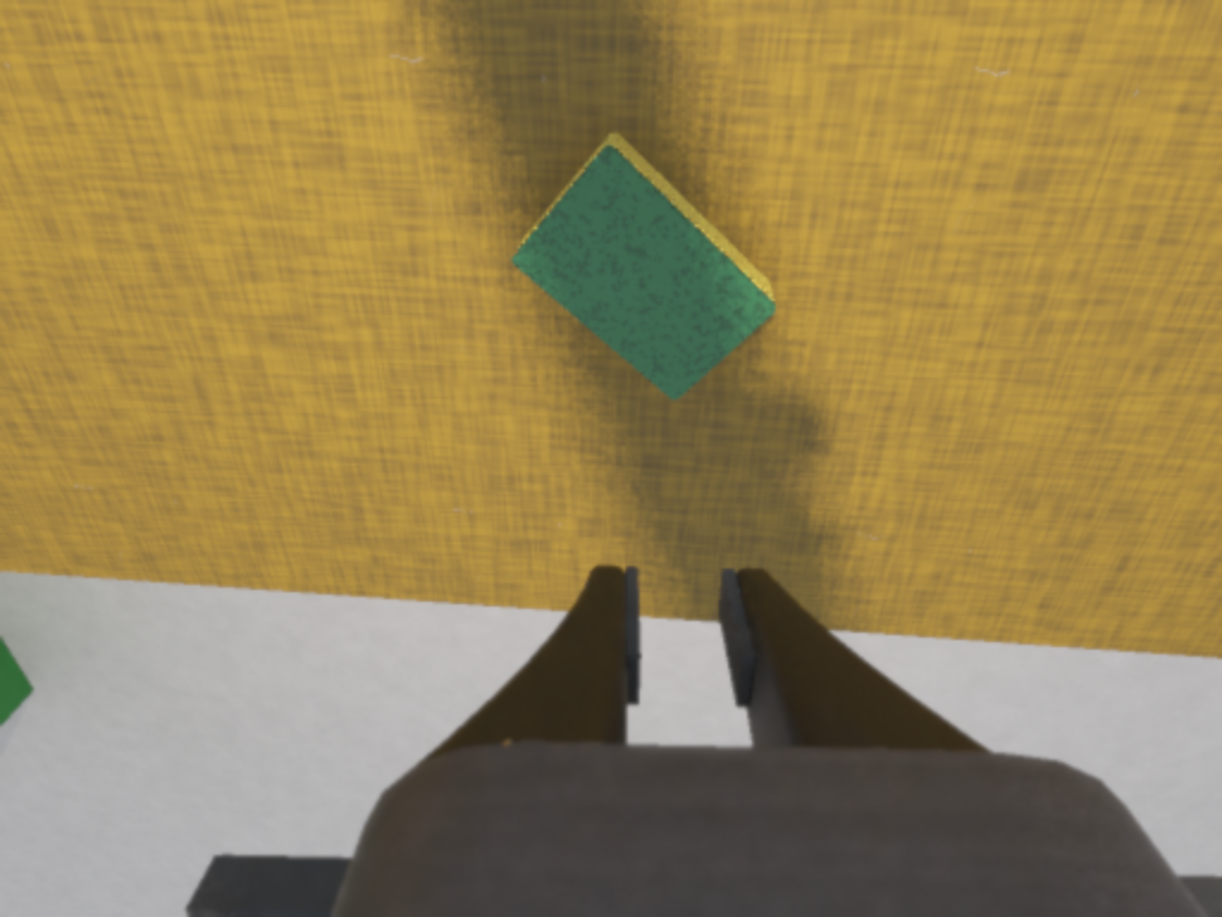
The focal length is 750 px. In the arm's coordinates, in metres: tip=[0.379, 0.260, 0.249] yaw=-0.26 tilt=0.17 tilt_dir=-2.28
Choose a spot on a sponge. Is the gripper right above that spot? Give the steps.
Sponge: pixel (645, 271)
Where the gripper would land: (685, 158)
Gap right in the image ≈ -0.016 m
Gap up in the image ≈ -0.045 m
Image right, in the arm's axes = (cos(yaw), sin(yaw)) = (cos(-0.26), sin(-0.26)) = (0.966, -0.257)
Image up, in the arm's axes = (-sin(yaw), cos(yaw)) = (0.257, 0.966)
Move = gap right * image right + gap up * image up = -0.016 * (0.966, -0.257) + (-0.045) * (0.257, 0.966) = (-0.027, -0.039) m
Target = tip + move = (0.379, 0.260) + (-0.027, -0.039) = (0.352, 0.221) m
Distance to move = sqrt((-0.027)^2 + (-0.039)^2) = 0.047 m
Lined up (within 0.02 m)? 0.047 >= 0.02, so no
